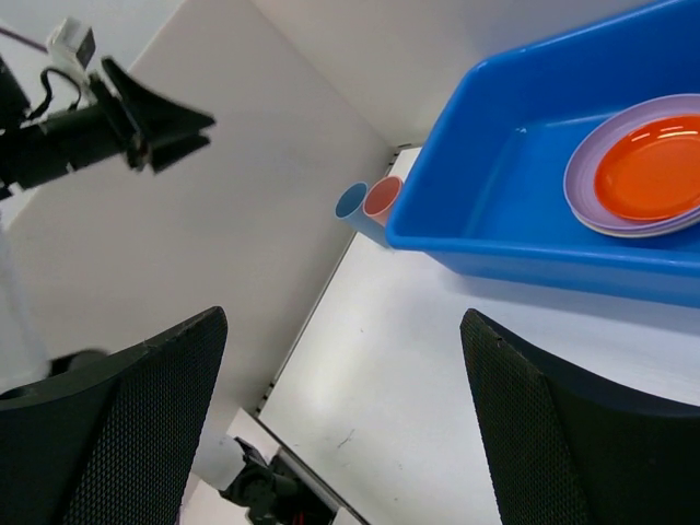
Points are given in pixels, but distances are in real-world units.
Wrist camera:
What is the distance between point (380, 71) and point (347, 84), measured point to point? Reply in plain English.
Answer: From point (380, 71) to point (347, 84) it is 11.1 centimeters.
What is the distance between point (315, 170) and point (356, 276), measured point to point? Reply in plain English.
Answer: From point (315, 170) to point (356, 276) it is 26.7 centimeters.
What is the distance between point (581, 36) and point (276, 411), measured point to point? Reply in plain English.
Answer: From point (581, 36) to point (276, 411) it is 82.3 centimeters.
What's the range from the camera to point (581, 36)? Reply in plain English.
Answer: Point (581, 36) is at a depth of 59.2 centimeters.
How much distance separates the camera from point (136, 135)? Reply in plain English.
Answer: Point (136, 135) is at a depth of 44.1 centimeters.
